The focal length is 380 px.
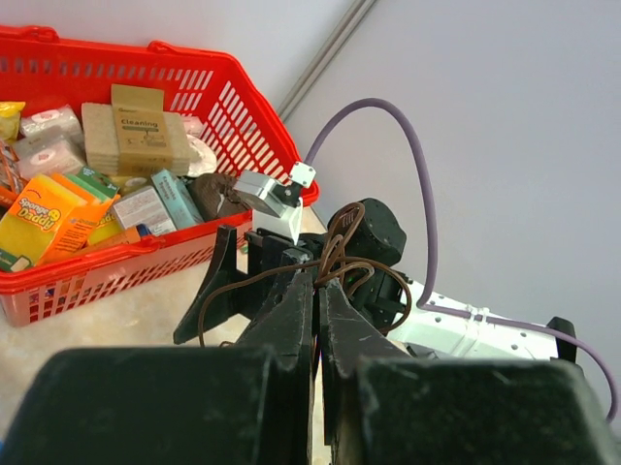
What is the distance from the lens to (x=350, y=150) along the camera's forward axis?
929 millimetres

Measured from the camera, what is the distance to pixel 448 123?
76.7 cm

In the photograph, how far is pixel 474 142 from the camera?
747 millimetres

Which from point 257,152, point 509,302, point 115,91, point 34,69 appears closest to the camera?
point 34,69

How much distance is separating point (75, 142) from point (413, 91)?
2.068 feet

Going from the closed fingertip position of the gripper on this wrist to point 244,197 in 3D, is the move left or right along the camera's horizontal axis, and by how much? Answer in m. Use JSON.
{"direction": "left", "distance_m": 0.067}

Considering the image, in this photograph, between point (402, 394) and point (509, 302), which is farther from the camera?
point (509, 302)

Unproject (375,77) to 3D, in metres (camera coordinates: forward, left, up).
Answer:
(0.834, -0.131, 0.345)

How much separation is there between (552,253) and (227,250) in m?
0.638

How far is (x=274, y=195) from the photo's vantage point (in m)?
0.343

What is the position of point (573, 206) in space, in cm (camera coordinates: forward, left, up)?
(67.4, -46.5, 4.7)

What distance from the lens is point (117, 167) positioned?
0.568 m

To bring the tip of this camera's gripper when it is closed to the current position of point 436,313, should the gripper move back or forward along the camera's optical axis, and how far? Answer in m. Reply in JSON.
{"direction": "forward", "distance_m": 0.284}

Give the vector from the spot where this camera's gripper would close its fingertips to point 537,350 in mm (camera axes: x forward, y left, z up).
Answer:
(269, -246, -111)

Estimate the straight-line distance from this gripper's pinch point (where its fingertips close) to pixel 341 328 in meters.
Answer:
0.061

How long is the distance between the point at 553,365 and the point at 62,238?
1.911 ft

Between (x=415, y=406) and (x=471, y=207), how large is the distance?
824 millimetres

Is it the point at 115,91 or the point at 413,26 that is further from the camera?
the point at 413,26

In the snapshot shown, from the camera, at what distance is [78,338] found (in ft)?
1.765

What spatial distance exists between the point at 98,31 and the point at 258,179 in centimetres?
38.3

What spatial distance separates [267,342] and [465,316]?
403mm

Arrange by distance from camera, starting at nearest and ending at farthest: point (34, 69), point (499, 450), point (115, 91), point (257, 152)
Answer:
point (499, 450)
point (34, 69)
point (115, 91)
point (257, 152)

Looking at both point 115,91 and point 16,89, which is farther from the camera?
point 115,91

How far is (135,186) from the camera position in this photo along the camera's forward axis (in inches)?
23.45

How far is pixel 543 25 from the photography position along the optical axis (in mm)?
626

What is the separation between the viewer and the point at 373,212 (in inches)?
15.29

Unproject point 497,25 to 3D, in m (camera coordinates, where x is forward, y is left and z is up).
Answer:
(0.665, -0.322, 0.369)
